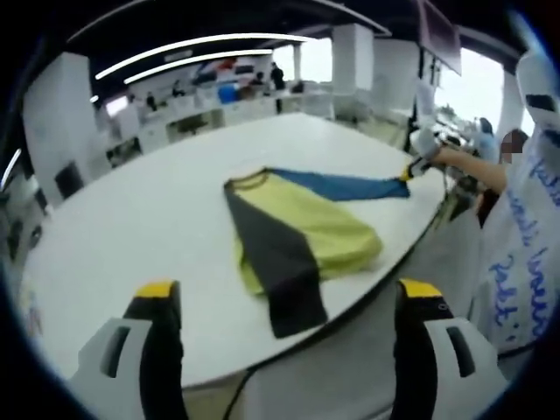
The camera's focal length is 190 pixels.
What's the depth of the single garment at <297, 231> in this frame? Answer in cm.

I'd say 37.0 centimeters.

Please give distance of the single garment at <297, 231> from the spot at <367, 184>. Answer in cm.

I'd say 29.9 centimeters.

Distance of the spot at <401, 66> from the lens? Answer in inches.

117.0 inches from the camera.

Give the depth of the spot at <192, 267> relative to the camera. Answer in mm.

It's 324 millimeters away.

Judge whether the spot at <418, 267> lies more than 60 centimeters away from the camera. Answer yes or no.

no

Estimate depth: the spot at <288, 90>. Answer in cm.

Around 297.6 centimeters.

